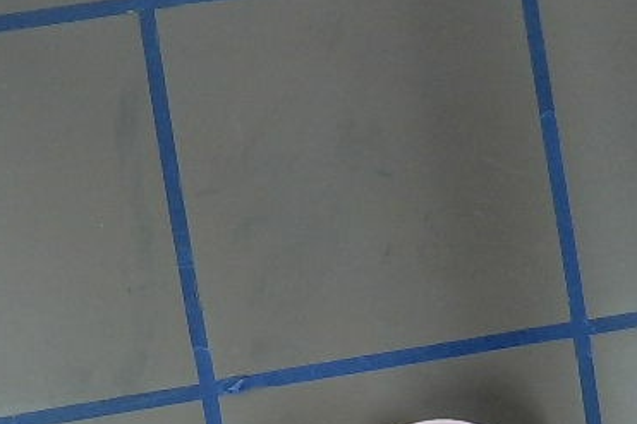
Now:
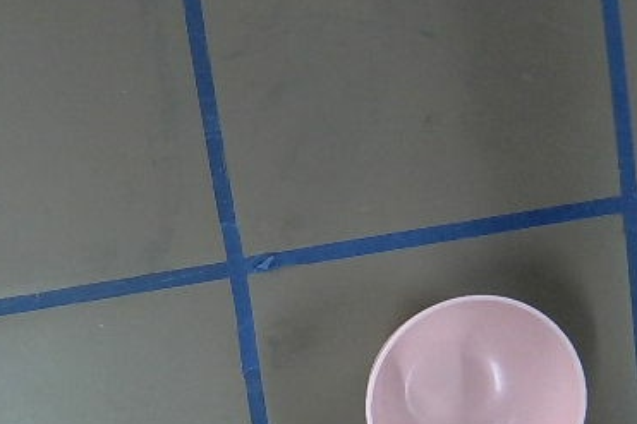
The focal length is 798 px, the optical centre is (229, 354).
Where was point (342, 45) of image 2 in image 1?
[307, 183]
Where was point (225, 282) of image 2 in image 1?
[197, 404]
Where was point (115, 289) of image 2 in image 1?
[90, 411]
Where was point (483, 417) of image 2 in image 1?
out of view
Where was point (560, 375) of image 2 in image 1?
out of view
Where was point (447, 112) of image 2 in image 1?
[406, 245]
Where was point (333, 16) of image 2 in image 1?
[298, 157]
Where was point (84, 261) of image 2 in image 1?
[60, 384]
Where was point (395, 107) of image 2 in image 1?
[357, 240]
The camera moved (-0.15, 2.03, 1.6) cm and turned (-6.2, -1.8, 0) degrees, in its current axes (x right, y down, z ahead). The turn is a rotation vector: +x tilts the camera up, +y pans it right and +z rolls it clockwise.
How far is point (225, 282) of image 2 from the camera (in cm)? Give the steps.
In image 1: (197, 404)
Lens distortion: small
Without the rotation = (197, 404) rotated by (6.2, 1.8, 0) degrees = (222, 318)
Disparity in y = 318 − 282 = 36 px
Pixels from centre = 318 − 354 = -36 px
Depth = (focal length × move down − pixels from centre × move ahead) ÷ disparity = (798 × 2.03 − (-36) × 1.6) ÷ 36 = (1619.94 − (-57.6)) ÷ 36 = 1677.54 ÷ 36 = 46.6 cm
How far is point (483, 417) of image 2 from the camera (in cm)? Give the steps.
In image 1: out of view, so can't triangulate
Estimated depth ≈ 48.0 cm
